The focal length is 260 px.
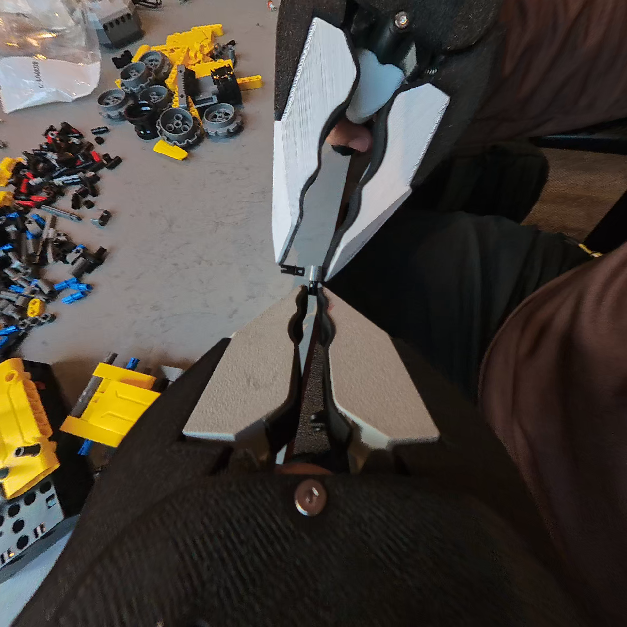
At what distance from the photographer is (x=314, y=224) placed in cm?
21.8

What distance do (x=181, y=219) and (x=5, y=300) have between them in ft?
0.467

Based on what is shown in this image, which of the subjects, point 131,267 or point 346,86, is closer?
point 346,86

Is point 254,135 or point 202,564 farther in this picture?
point 254,135

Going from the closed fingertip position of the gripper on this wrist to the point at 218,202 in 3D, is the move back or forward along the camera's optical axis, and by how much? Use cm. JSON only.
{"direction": "forward", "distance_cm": 8.2}

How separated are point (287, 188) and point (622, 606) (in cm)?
26.8

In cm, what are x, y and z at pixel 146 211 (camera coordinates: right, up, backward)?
(-14.9, 9.1, -23.5)

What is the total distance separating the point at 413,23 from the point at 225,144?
0.676 feet

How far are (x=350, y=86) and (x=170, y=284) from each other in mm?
174

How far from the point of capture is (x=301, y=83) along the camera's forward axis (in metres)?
0.113

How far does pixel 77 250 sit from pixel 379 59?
251mm

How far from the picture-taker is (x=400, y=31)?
0.109m

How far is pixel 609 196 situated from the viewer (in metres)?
1.014

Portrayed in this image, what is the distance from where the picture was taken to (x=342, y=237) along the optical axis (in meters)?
0.132

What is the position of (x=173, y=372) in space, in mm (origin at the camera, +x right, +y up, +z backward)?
(-86, -36, -161)

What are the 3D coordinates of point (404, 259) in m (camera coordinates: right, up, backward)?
(0.108, 0.064, -0.312)

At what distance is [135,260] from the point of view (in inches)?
8.50

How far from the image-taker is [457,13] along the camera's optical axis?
0.108 m

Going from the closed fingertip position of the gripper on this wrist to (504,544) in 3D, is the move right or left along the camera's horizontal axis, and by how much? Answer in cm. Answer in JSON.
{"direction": "right", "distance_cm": 3.3}

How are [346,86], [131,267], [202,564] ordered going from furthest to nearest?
[131,267] → [346,86] → [202,564]

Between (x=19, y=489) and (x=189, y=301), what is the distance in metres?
0.128

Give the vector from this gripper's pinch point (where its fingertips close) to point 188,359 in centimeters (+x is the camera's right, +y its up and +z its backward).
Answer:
(-8.6, -4.7, -3.0)

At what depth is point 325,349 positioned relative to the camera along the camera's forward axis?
105mm

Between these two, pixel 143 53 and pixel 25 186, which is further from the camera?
pixel 143 53

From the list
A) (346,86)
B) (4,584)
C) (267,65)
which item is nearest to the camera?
(346,86)

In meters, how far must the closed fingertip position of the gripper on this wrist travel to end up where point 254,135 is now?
0.206

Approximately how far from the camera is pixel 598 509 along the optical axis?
0.472 ft
